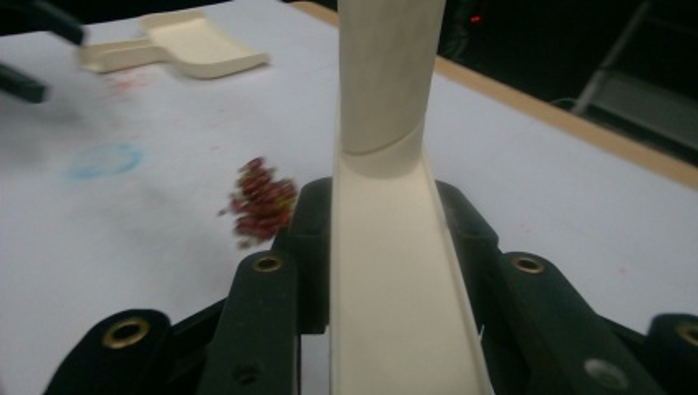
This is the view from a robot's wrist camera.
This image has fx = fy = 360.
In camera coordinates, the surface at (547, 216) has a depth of 30.2 centimeters.
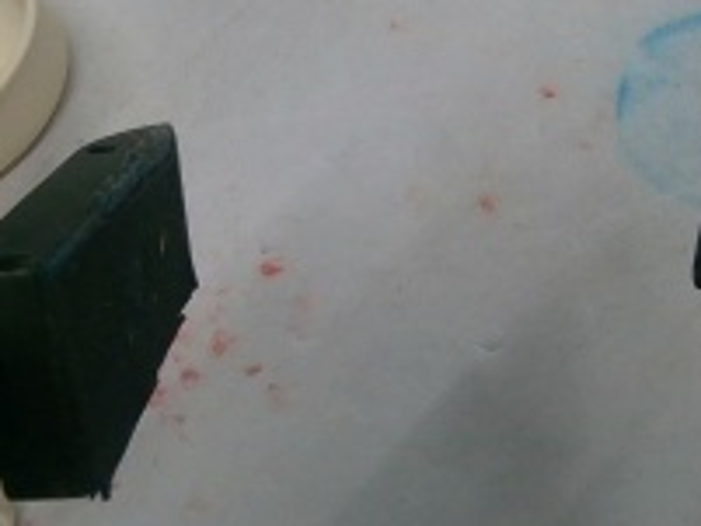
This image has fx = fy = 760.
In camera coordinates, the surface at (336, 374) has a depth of 14.4 centimeters.
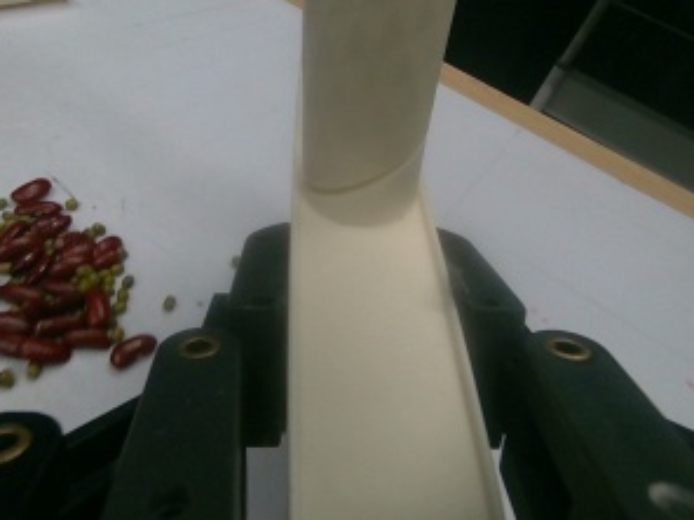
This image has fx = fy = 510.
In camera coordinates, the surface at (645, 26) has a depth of 134.2 centimeters.
